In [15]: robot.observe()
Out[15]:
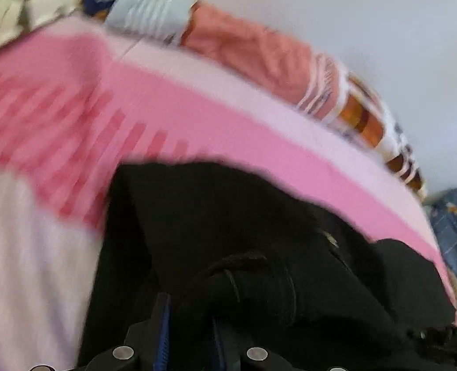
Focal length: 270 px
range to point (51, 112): 23.0 centimetres
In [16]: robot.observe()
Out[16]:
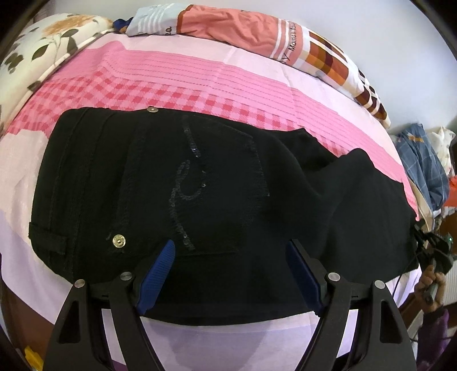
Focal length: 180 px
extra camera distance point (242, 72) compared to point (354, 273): 13.2 centimetres
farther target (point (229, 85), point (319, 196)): point (229, 85)
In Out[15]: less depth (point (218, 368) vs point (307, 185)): point (218, 368)
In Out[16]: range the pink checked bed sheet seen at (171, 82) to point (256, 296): 31.3 centimetres
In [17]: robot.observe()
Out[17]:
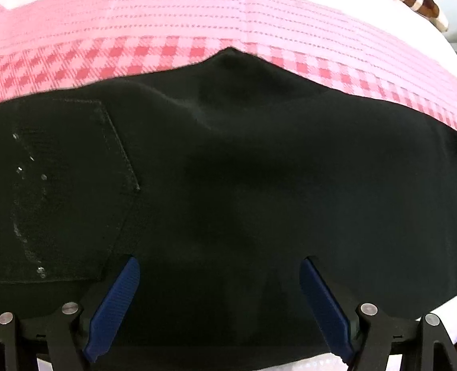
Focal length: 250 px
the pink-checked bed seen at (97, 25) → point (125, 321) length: 29.0 centimetres
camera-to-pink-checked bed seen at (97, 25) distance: 20.6 centimetres
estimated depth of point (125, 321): 12.6 centimetres
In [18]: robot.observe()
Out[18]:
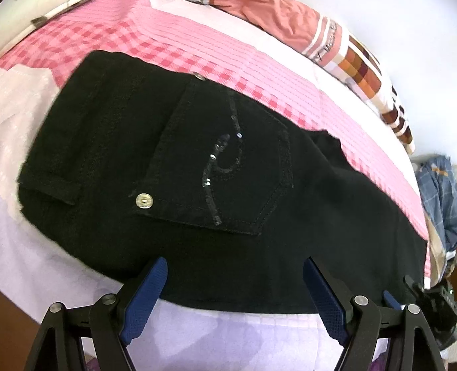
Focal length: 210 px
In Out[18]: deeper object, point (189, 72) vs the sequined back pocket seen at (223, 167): point (189, 72)
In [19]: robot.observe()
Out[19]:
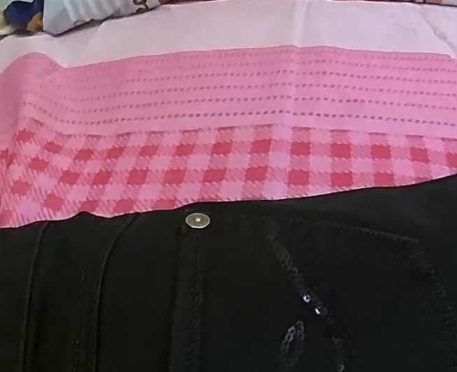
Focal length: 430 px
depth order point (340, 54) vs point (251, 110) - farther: point (340, 54)
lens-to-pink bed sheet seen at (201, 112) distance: 33.6 centimetres
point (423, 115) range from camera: 30.5 centimetres
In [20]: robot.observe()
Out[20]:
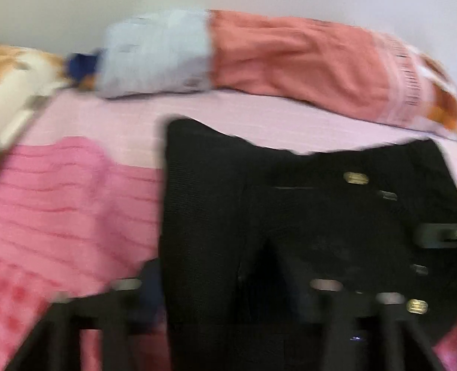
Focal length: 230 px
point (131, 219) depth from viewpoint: 17.0 centimetres
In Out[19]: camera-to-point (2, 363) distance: 14.5 centimetres
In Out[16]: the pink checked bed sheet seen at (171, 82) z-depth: 23.6 centimetres
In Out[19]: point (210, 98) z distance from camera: 34.9 centimetres
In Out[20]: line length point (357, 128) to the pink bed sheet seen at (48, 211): 38.6 centimetres
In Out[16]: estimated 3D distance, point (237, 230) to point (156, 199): 7.4 centimetres
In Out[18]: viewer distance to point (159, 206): 13.3 centimetres
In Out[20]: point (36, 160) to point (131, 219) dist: 14.2 centimetres
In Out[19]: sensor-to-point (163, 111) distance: 34.6 centimetres
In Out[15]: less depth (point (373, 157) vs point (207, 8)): point (207, 8)
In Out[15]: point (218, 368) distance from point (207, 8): 64.2 centimetres
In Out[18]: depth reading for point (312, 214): 20.2 centimetres
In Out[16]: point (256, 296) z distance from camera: 13.7 centimetres
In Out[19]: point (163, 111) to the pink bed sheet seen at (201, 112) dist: 3.3 centimetres
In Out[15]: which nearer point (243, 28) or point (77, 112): point (77, 112)
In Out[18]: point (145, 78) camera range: 13.8 centimetres
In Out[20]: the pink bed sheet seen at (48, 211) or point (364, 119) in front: the pink bed sheet seen at (48, 211)
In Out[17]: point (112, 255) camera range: 13.4 centimetres
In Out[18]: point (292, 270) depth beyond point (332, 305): 10.4 centimetres
